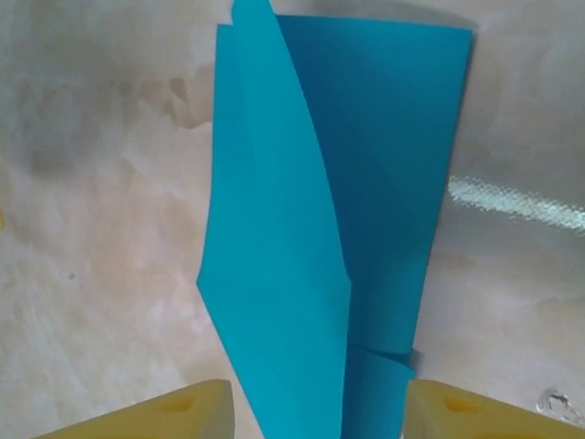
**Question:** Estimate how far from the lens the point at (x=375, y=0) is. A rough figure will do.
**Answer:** About 6 inches

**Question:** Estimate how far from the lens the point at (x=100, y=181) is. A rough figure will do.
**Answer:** About 10 inches

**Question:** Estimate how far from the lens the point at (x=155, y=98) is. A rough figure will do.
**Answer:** About 9 inches

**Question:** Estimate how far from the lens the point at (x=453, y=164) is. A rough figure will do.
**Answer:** About 6 inches

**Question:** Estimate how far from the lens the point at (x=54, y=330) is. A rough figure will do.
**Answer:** About 11 inches

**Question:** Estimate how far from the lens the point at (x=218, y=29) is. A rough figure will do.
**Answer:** About 8 inches

